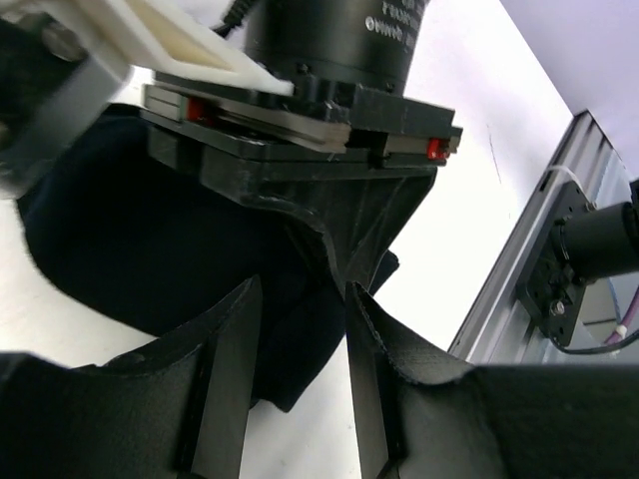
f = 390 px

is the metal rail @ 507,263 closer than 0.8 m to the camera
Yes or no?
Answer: yes
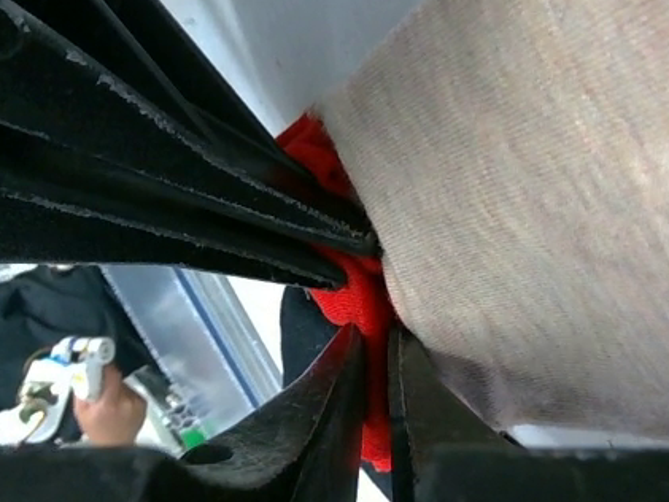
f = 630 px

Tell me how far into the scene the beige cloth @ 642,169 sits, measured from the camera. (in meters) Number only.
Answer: 0.074
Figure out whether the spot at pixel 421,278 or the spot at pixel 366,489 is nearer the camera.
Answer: spot at pixel 421,278
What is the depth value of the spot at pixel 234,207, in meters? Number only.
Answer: 0.115
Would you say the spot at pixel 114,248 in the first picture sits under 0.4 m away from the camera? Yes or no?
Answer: yes
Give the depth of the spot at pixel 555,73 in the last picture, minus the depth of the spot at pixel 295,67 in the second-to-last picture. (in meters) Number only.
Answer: -0.032
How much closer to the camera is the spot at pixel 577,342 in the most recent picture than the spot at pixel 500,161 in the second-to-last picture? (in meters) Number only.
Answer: 0.281
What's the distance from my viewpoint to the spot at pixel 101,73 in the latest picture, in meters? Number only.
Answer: 0.096
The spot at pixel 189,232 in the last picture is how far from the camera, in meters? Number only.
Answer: 0.115
